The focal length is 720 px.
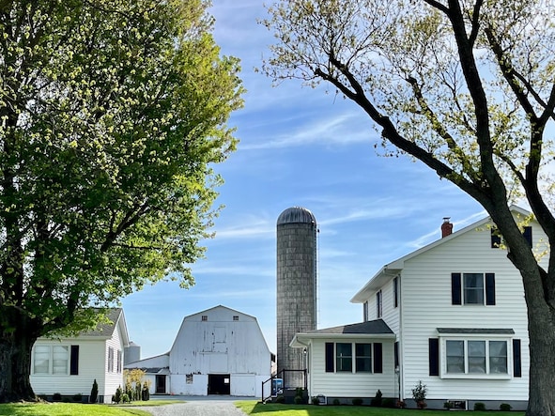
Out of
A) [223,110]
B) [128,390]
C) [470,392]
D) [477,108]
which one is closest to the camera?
[477,108]

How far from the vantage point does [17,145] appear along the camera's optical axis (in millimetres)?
18482

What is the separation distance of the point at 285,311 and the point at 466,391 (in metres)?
11.0

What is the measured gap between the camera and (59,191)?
19286 millimetres

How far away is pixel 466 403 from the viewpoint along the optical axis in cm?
2802

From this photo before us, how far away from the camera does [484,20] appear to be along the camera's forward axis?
2066 cm

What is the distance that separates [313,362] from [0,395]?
12389 mm

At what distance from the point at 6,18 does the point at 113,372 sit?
2166cm

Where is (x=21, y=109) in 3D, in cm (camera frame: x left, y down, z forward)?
(439, -168, 1225)

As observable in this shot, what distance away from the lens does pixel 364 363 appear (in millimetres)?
29480

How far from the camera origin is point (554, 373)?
2018 centimetres

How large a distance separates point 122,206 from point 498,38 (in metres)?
11.3

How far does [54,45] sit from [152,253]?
288 inches

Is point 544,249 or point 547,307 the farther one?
point 544,249

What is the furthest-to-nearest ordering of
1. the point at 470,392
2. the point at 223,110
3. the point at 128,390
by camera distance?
the point at 128,390
the point at 470,392
the point at 223,110

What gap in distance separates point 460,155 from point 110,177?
10.1 m

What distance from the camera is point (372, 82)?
20.3m

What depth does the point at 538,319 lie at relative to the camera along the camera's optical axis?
65.8ft

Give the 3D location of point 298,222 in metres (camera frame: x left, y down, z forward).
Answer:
(-1.00, 0.77, 37.40)

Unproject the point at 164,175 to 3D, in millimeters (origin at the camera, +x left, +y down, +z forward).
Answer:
(3294, -938, 21025)

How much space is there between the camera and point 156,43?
68.6 ft

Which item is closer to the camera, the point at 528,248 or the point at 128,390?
the point at 528,248

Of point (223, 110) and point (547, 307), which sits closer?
point (547, 307)
